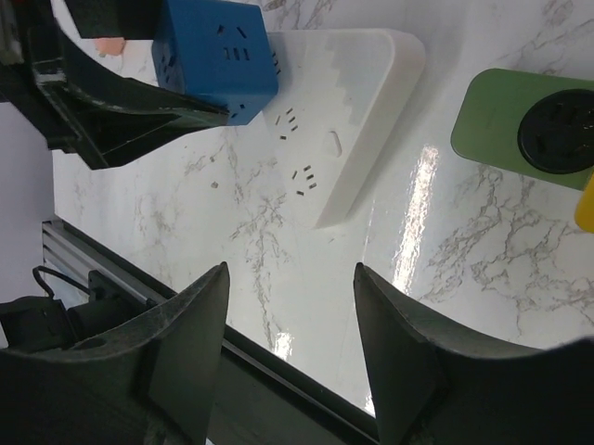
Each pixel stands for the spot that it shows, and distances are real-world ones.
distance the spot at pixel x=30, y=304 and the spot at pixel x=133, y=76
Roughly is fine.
29 centimeters
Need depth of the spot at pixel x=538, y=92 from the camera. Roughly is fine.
17 centimeters
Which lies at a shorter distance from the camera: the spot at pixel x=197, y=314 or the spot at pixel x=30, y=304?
the spot at pixel x=197, y=314
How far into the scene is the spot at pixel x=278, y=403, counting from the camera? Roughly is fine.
34 centimeters
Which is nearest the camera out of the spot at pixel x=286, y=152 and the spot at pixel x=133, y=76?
the spot at pixel x=286, y=152
